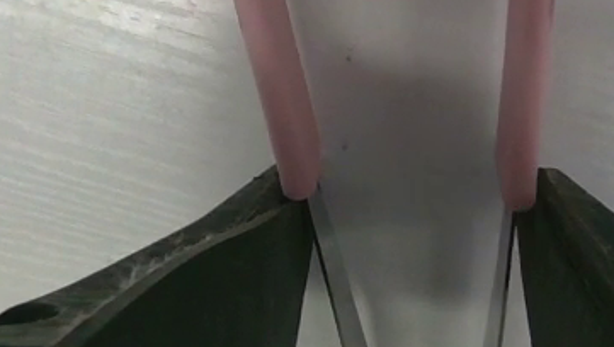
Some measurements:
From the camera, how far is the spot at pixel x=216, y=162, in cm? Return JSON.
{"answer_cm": 15.4}

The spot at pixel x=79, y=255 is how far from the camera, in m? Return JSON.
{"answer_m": 0.166}

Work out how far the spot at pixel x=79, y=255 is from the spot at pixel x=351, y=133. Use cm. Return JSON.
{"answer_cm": 6.4}

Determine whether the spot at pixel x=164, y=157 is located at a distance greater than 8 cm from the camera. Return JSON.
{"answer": true}

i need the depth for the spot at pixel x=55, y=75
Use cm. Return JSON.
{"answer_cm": 14.8}

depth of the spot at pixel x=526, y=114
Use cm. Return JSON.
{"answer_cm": 14.3}

